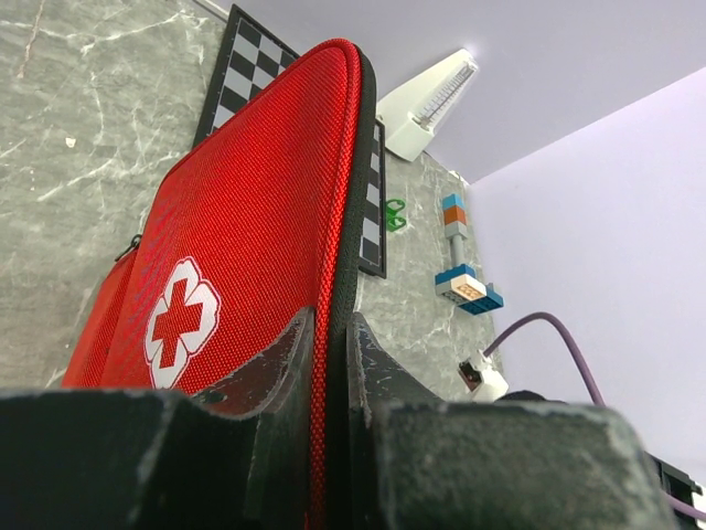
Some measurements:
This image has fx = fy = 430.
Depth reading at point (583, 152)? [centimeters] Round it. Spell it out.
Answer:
eighty-seven centimetres
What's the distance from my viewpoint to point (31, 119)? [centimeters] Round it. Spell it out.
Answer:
thirty-eight centimetres
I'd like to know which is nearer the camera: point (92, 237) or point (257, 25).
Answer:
point (92, 237)
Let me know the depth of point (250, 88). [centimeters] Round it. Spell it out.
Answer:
fifty-seven centimetres
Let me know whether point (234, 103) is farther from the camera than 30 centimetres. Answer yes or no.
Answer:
yes
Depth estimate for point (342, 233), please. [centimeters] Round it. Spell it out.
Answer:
fourteen centimetres
